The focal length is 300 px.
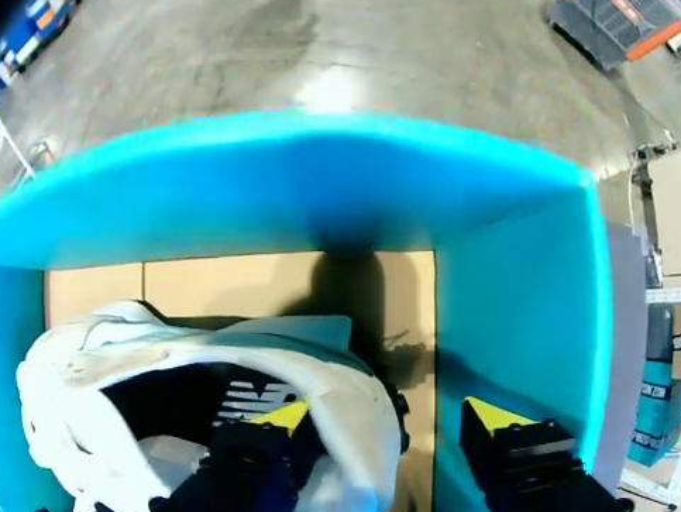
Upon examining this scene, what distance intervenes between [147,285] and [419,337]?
198 mm

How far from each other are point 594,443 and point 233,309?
20.2cm

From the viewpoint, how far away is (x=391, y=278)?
19.4 centimetres

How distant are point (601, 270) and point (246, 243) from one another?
0.523 feet

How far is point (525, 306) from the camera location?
99 millimetres

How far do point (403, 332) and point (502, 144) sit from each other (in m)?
0.148

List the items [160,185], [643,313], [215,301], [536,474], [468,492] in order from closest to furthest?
[536,474] → [160,185] → [468,492] → [215,301] → [643,313]

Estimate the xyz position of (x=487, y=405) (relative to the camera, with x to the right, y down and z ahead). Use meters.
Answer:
(0.048, 0.050, 0.082)

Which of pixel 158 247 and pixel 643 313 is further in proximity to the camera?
pixel 643 313

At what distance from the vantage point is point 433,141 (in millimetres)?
64

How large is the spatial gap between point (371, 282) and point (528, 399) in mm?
121

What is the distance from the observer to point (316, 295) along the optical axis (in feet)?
0.621

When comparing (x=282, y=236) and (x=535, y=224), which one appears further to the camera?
(x=282, y=236)

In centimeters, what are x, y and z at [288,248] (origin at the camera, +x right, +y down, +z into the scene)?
(-3.2, -0.5, 18.0)

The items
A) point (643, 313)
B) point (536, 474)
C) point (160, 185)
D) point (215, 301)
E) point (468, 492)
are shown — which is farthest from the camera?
point (643, 313)

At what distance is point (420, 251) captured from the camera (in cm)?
19.7

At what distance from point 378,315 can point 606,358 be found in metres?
0.143

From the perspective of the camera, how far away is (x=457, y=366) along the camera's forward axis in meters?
0.157

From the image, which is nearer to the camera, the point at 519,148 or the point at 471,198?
the point at 519,148

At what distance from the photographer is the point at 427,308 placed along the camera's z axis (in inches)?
7.59

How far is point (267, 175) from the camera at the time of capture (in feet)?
0.260

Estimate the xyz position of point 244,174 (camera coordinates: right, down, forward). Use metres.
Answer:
(-0.027, -0.023, 0.077)

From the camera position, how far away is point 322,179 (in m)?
0.085
